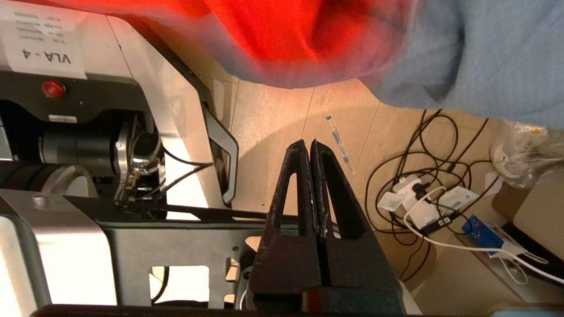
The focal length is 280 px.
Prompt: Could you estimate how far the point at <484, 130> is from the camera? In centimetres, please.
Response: Maybe 89.2 centimetres.

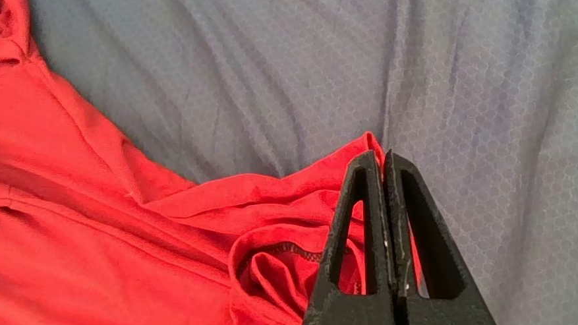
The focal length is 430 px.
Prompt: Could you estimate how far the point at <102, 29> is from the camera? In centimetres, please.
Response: Maybe 42.3 centimetres.

